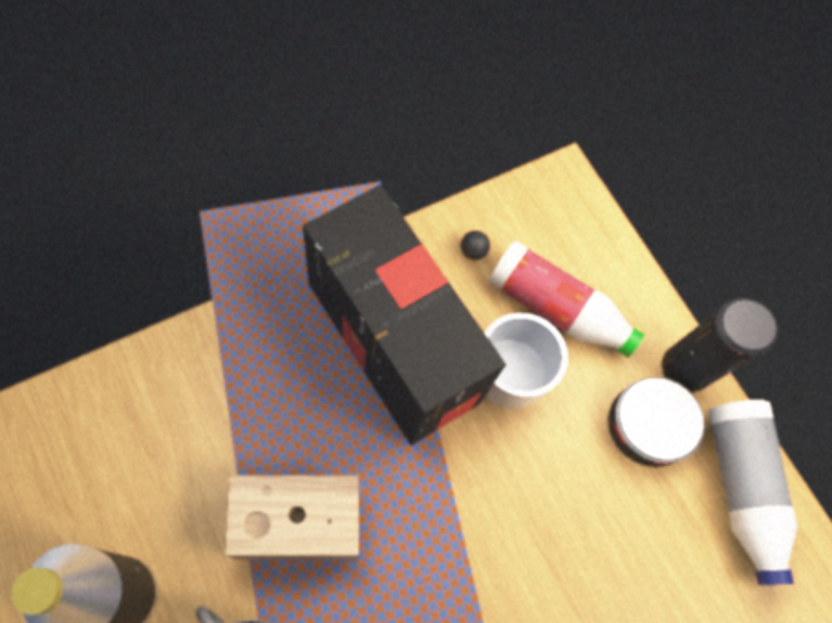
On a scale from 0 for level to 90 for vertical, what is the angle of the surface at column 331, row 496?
0°
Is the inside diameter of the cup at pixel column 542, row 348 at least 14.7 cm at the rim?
No
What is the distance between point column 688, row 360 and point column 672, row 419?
5.9 cm
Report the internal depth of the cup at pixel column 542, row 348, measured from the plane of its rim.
5.9 cm
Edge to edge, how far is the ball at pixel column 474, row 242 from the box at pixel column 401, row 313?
7.5 cm
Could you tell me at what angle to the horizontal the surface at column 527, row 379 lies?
0°
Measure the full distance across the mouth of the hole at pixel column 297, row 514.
1.6 cm
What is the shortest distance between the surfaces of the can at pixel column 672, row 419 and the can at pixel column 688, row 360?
0.7 cm
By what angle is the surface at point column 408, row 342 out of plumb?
90°
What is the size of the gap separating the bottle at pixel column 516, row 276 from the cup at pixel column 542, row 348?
2.2 cm
